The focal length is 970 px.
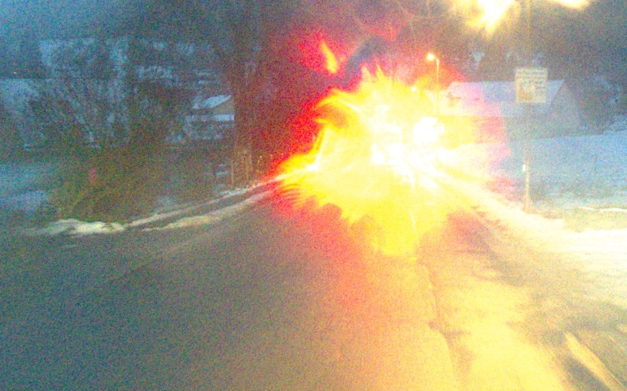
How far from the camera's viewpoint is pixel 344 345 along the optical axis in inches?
290

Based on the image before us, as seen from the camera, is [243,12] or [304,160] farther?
[304,160]

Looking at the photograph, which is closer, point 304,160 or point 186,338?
point 186,338

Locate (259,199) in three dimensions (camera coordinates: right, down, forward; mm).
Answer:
(-1563, 100, 29123)

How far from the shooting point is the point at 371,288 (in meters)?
10.1

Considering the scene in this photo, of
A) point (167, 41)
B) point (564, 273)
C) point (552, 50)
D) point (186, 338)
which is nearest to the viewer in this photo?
point (186, 338)

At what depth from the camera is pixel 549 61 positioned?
20130mm

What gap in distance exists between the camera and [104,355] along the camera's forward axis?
7414 mm

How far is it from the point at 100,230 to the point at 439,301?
12.9 metres

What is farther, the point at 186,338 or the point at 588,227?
the point at 588,227

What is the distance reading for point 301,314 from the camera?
8583mm

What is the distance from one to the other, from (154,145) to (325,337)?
72.3 feet

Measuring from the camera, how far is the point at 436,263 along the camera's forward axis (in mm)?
12288

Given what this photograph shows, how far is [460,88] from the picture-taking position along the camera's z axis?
71.3m

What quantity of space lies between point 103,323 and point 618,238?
8192 millimetres

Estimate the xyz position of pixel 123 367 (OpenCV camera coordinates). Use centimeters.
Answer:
(-129, 113, 694)

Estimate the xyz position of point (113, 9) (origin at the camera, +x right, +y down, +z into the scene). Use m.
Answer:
(-9.82, -8.77, 48.88)

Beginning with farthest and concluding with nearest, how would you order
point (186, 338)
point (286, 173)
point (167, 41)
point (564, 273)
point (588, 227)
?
1. point (286, 173)
2. point (167, 41)
3. point (588, 227)
4. point (564, 273)
5. point (186, 338)

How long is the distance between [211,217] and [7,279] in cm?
832

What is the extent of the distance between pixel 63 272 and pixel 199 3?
32211 mm

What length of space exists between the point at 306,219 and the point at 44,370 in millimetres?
12634

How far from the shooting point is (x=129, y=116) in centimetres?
2900

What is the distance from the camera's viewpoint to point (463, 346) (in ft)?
24.4
